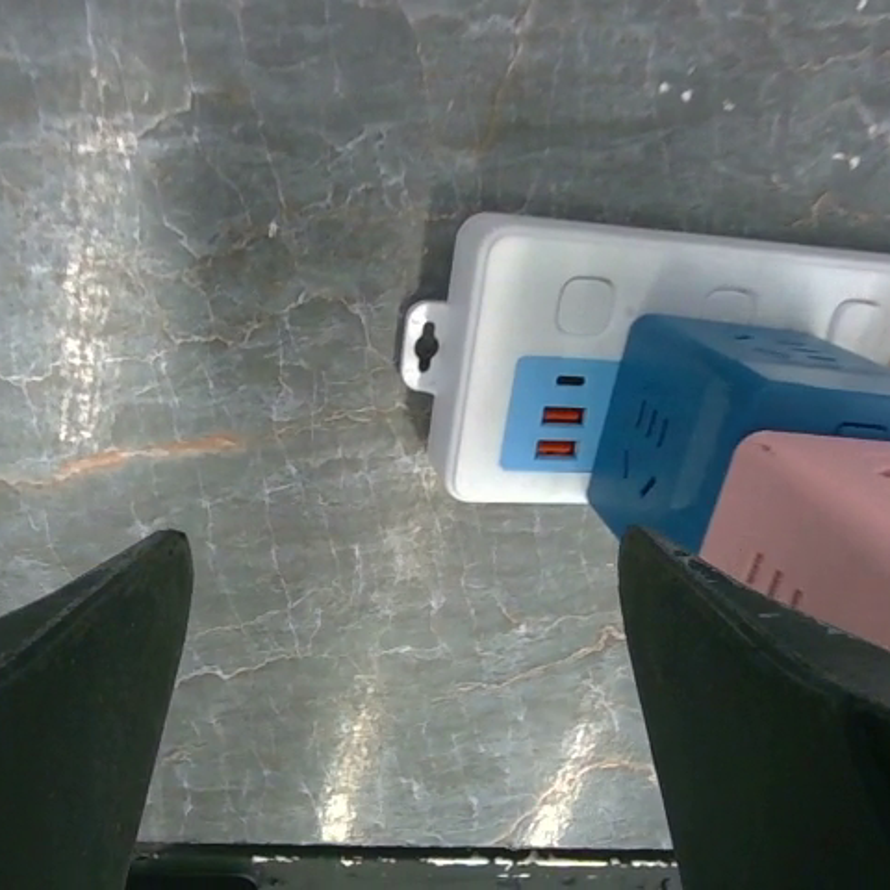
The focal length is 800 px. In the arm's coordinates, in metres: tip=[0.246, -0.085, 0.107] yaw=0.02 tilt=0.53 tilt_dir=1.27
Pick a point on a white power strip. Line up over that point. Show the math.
White power strip: pixel (553, 282)
Where the gripper would land: (342, 388)
Error right in the picture ≈ 0.053 m
Error up in the picture ≈ 0.036 m
Picture right, in the arm's axes = (cos(yaw), sin(yaw)) = (cos(0.02), sin(0.02)) = (1.000, 0.020)
Picture up, in the arm's axes = (-sin(yaw), cos(yaw)) = (-0.020, 1.000)
Move = error right · picture right + error up · picture up = 0.053 · (1.000, 0.020) + 0.036 · (-0.020, 1.000) = (0.052, 0.037) m
Target = tip + move = (0.246, -0.085) + (0.052, 0.037) = (0.298, -0.048) m
Distance to move = √(0.052² + 0.037²) = 0.064 m
Lined up already (within 0.02 m)? 0.064 ≥ 0.02, so no
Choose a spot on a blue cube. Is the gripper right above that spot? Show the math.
Blue cube: pixel (724, 381)
Where the gripper would land: (342, 388)
Error right in the picture ≈ 0.077 m
Error up in the picture ≈ 0.020 m
Picture right, in the arm's axes = (cos(yaw), sin(yaw)) = (cos(0.02), sin(0.02)) = (1.000, 0.020)
Picture up, in the arm's axes = (-sin(yaw), cos(yaw)) = (-0.020, 1.000)
Move = error right · picture right + error up · picture up = 0.077 · (1.000, 0.020) + 0.020 · (-0.020, 1.000) = (0.077, 0.022) m
Target = tip + move = (0.246, -0.085) + (0.077, 0.022) = (0.323, -0.063) m
Distance to move = √(0.077² + 0.022²) = 0.080 m
Lined up (within 0.02 m)? 0.080 ≥ 0.02, so no
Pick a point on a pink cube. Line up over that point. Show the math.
Pink cube: pixel (887, 536)
Where the gripper would land: (342, 388)
Error right in the picture ≈ 0.074 m
Error up in the picture ≈ 0.012 m, after correcting for the viewing angle (in raw pixels, the point is below the landing spot)
Picture right, in the arm's axes = (cos(yaw), sin(yaw)) = (cos(0.02), sin(0.02)) = (1.000, 0.020)
Picture up, in the arm's axes = (-sin(yaw), cos(yaw)) = (-0.020, 1.000)
Move = error right · picture right + error up · picture up = 0.074 · (1.000, 0.020) + 0.012 · (-0.020, 1.000) = (0.074, 0.013) m
Target = tip + move = (0.246, -0.085) + (0.074, 0.013) = (0.320, -0.072) m
Distance to move = √(0.074² + 0.013²) = 0.075 m
Lined up already (within 0.02 m)? 0.075 ≥ 0.02, so no
